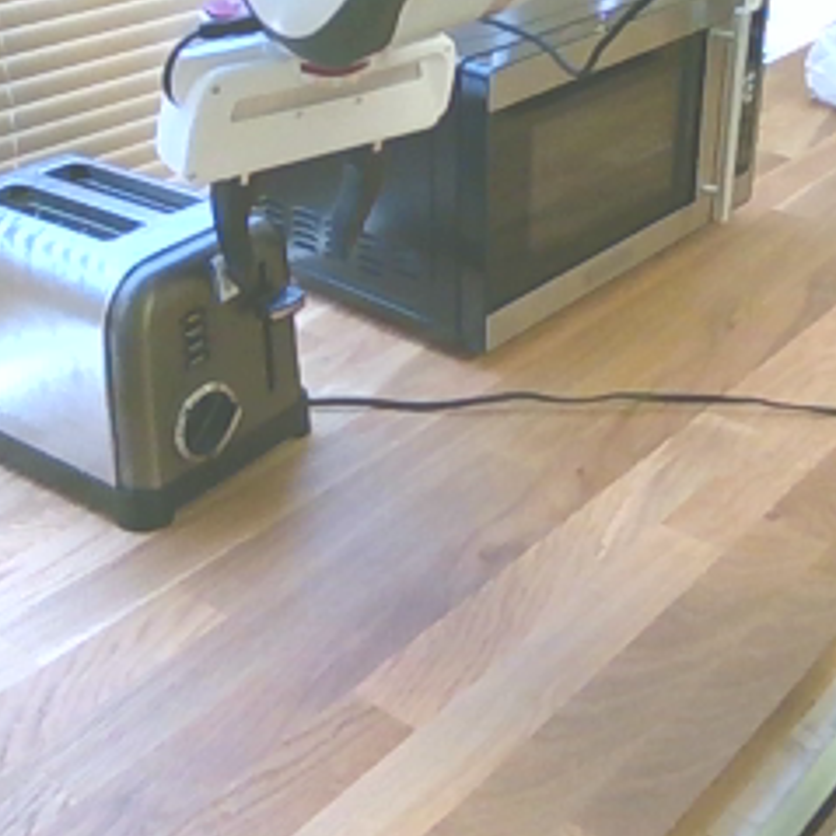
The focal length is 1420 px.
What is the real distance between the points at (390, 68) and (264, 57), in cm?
9.8
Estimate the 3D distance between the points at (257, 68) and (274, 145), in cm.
5.7
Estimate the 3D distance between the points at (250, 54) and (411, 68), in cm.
12.1
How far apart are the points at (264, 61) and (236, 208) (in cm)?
10.3
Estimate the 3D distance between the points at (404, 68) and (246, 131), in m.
0.12
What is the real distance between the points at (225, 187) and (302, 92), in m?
0.07
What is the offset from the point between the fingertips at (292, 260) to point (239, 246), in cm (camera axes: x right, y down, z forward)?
-2.7, -0.6, -5.5
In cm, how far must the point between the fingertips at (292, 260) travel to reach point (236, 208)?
8.6
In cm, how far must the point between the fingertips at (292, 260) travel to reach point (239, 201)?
8.8
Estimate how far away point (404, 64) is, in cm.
88.1
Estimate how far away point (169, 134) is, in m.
0.81
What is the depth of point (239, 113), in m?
0.82
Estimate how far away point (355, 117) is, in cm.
87.7
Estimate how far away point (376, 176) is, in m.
0.93
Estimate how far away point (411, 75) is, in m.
0.89
